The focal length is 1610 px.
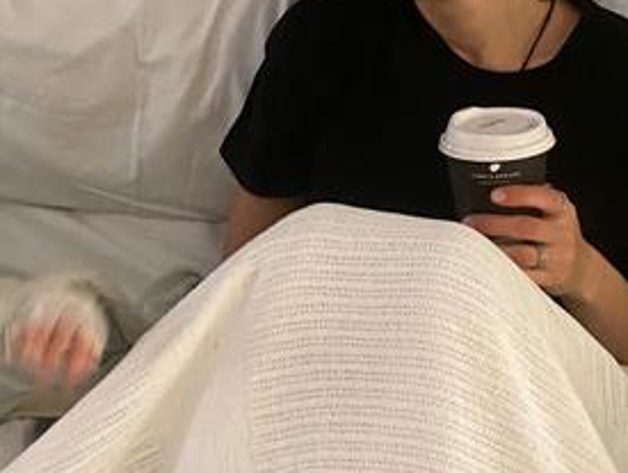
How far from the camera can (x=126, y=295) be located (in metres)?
1.69

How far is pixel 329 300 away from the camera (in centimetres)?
109

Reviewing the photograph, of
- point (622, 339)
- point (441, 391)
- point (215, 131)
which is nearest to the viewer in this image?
point (441, 391)

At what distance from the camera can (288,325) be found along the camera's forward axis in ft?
3.58

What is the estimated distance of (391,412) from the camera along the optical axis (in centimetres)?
105

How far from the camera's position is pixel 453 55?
1520mm

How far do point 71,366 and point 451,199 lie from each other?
1.35ft

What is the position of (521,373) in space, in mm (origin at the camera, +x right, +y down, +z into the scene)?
(137, 91, 1070)

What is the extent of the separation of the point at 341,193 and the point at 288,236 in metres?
0.41

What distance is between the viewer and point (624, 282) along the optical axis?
55.7 inches

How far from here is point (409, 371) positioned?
1054 millimetres

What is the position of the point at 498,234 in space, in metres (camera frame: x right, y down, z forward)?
(0.14, 0.00, 1.24)

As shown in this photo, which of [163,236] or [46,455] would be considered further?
[163,236]

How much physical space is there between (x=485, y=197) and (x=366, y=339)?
0.19 metres

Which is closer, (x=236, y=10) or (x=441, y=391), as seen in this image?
(x=441, y=391)

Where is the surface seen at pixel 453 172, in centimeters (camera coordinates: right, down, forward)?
(10, -5, 120)

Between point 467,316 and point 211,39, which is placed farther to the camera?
point 211,39

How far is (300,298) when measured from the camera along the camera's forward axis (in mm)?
1097

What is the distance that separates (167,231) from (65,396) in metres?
0.35

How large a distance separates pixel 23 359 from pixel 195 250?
1.53ft

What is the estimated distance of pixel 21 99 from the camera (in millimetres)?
1693

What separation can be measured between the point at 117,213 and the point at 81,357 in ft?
1.67

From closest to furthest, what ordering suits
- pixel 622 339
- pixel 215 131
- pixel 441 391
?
1. pixel 441 391
2. pixel 622 339
3. pixel 215 131
